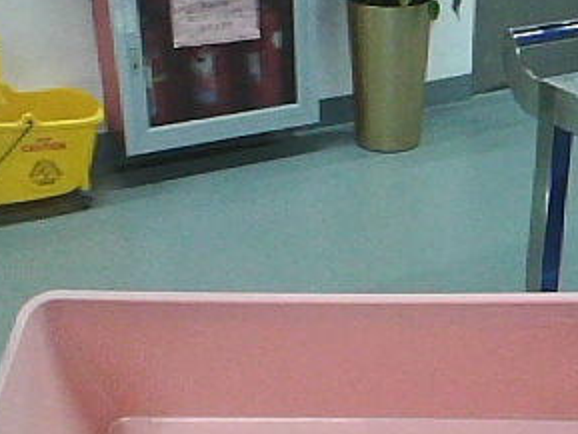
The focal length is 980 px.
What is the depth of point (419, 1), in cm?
324.9
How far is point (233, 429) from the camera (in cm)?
47.4
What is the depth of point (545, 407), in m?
0.460
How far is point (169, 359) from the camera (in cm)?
43.5
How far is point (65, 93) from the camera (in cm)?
328.3
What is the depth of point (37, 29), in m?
3.211
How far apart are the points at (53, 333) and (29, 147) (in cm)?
285.9
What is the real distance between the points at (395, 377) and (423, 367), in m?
0.016
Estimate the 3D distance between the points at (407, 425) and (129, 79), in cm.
293.1
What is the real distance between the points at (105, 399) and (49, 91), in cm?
304.7
